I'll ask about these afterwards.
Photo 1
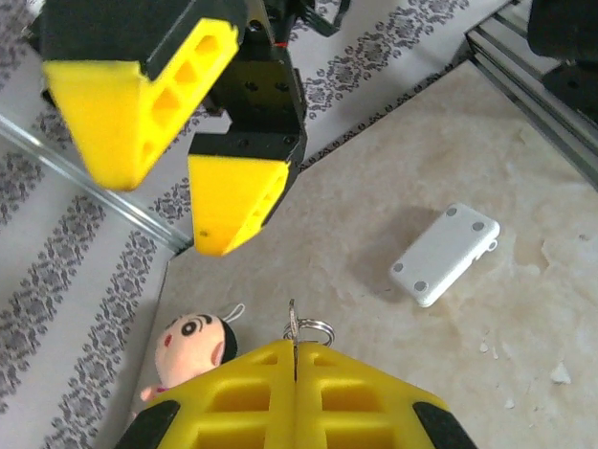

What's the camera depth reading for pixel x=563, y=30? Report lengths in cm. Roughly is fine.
Approx. 30 centimetres

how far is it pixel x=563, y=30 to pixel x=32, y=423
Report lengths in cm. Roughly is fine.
Approx. 77 centimetres

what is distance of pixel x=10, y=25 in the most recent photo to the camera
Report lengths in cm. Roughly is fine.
Approx. 58 centimetres

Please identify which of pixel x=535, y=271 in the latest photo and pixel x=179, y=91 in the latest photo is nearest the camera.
Pixel x=179, y=91 in the latest photo

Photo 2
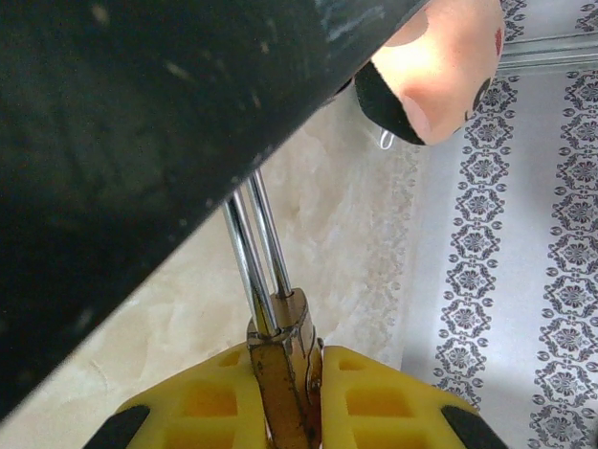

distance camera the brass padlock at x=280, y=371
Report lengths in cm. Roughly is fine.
Approx. 7 centimetres

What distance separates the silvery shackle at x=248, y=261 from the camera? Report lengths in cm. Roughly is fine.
Approx. 7 centimetres

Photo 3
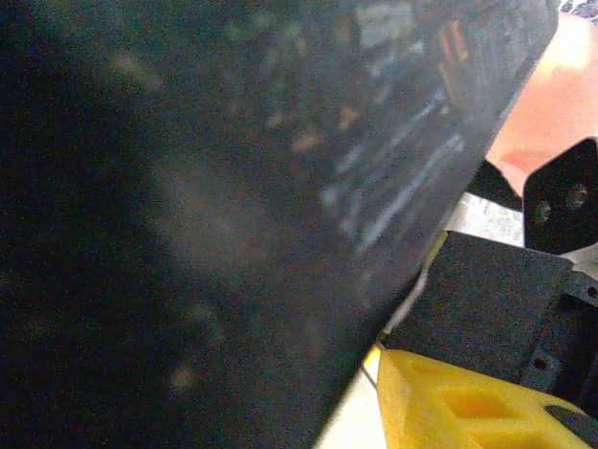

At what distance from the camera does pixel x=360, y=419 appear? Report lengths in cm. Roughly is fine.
Approx. 17 centimetres

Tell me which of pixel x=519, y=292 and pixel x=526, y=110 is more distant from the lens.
Pixel x=526, y=110

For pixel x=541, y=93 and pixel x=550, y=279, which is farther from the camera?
Pixel x=541, y=93

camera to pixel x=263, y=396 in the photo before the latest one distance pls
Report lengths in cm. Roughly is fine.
Approx. 7 centimetres

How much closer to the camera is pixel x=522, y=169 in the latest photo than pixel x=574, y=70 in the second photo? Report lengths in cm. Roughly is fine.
37 centimetres

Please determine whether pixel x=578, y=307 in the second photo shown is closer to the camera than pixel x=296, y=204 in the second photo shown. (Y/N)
N

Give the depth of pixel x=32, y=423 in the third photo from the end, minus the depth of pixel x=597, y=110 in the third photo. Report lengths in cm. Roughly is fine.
34 centimetres

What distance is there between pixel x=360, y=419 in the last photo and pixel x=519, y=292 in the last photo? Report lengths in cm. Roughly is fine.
Approx. 10 centimetres

